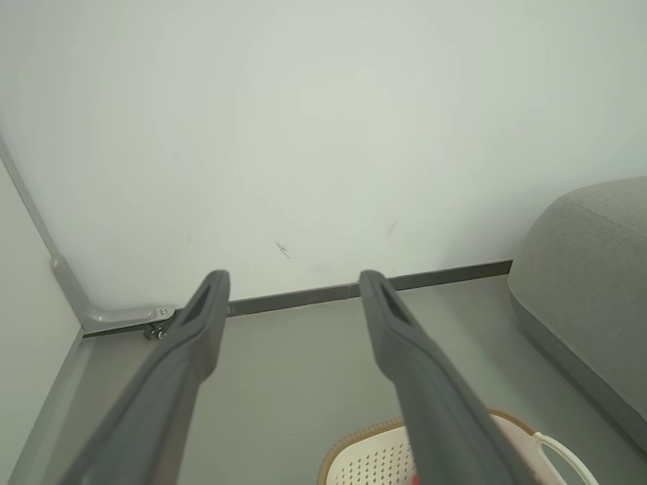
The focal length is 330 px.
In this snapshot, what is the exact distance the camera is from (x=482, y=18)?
625 millimetres

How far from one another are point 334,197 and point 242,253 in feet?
0.838

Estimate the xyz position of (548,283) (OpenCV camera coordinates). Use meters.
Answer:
(0.419, 0.076, 0.623)

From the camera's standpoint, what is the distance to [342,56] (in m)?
0.620

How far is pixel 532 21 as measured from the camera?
63.9 centimetres

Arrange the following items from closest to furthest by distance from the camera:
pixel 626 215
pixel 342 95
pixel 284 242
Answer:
pixel 626 215, pixel 342 95, pixel 284 242

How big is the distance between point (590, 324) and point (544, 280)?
0.361ft

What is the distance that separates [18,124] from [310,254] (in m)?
0.647

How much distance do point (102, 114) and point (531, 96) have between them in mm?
867

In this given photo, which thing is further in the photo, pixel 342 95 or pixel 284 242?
pixel 284 242

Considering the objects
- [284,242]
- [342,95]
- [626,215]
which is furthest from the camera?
[284,242]

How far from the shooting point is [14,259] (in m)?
0.551

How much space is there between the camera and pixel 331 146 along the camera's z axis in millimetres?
696

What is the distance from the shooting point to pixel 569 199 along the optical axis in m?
0.614

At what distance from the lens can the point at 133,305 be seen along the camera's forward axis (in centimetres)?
77.8

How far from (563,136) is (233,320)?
91.0cm

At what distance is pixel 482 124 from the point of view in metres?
0.732

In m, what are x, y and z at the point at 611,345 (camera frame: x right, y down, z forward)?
(0.449, 0.160, 0.511)

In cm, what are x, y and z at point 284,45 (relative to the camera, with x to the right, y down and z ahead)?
(-7.0, -35.6, 59.4)

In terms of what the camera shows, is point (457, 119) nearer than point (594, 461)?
No

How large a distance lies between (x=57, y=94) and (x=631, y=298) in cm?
100.1

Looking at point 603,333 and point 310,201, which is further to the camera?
point 310,201

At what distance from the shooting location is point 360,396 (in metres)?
0.643
